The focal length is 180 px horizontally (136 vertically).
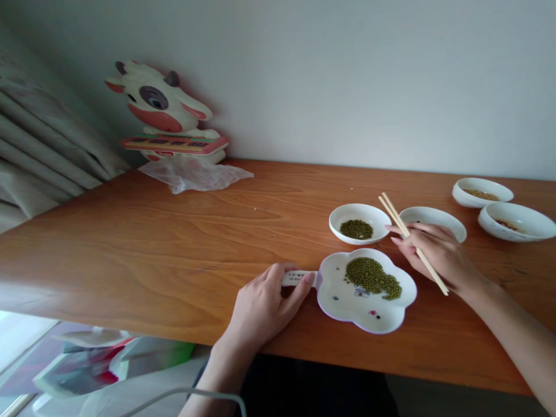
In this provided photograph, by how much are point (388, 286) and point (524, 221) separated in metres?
0.359

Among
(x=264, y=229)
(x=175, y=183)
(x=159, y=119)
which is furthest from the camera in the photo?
(x=159, y=119)

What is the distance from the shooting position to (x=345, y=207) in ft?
1.129

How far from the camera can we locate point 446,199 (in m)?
0.382

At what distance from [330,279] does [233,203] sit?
0.334 meters

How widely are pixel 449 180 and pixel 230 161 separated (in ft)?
2.352

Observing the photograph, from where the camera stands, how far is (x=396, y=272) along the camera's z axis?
0.248 m

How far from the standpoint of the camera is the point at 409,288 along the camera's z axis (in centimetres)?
22.9

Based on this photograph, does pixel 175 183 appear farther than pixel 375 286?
Yes

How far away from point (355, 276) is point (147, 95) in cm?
70.2

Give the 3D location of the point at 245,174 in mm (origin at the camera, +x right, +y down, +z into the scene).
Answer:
(-87, -132, 560)

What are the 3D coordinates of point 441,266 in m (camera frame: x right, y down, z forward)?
(0.216, 0.104, 0.195)

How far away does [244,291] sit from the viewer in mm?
269

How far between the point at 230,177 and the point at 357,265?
0.446 m

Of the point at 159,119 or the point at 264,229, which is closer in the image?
the point at 264,229

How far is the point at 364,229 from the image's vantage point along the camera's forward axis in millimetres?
347

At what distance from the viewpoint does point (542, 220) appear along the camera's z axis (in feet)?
0.789

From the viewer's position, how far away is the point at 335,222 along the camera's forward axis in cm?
34.9

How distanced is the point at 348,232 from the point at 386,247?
0.274 ft

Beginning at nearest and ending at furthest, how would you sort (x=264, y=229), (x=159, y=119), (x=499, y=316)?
(x=499, y=316) → (x=264, y=229) → (x=159, y=119)

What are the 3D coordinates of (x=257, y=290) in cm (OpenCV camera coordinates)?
(-2.4, 14.3, 24.9)

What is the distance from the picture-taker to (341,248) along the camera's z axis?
1.106 ft

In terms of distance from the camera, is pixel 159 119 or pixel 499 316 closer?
pixel 499 316
